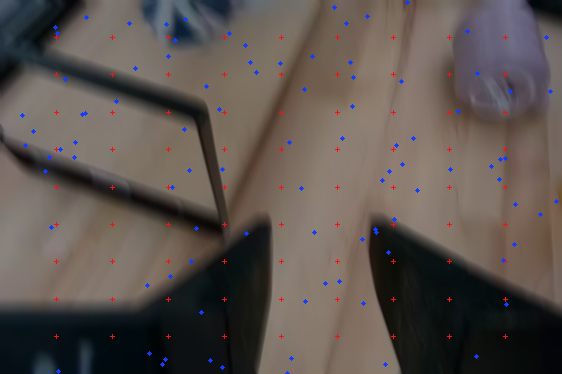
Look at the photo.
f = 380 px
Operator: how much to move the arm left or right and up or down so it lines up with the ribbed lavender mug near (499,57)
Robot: right by 19.3 cm / up by 3.8 cm
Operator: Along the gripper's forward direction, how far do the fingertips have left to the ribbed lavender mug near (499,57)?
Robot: 29.0 cm
